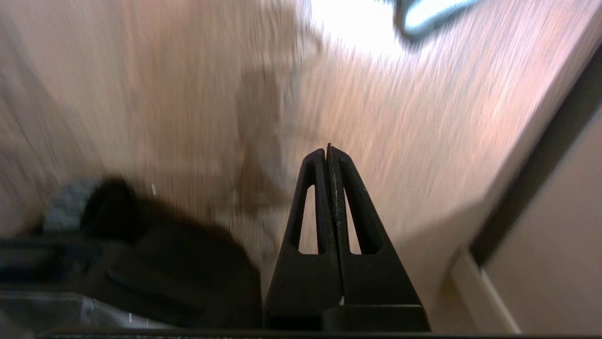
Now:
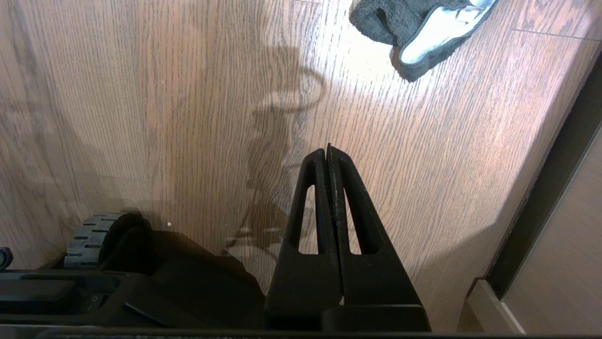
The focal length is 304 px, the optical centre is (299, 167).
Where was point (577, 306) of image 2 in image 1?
[554, 280]
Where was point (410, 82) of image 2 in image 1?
[411, 50]
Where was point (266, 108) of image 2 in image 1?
[257, 73]
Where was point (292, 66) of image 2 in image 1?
[286, 28]
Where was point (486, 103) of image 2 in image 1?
[488, 76]
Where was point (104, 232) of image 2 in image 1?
[85, 201]
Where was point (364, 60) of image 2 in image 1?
[364, 23]
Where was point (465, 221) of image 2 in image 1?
[454, 196]
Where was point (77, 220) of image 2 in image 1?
[55, 184]
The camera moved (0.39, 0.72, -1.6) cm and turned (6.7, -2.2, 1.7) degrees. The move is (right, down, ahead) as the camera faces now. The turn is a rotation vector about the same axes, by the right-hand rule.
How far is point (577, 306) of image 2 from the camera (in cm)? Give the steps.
In image 1: (554, 280)
Lens distortion: too large to triangulate
Depth ≈ 37.2 cm
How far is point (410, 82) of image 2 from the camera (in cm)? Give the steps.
In image 1: (411, 50)
Lens distortion: small
Corrected for the turn = (411, 50) rotated by (-6.7, 2.2, -1.7) degrees = (417, 85)
Parallax in x = 417 - 410 = 7 px, too small to triangulate
Depth ≈ 42.2 cm
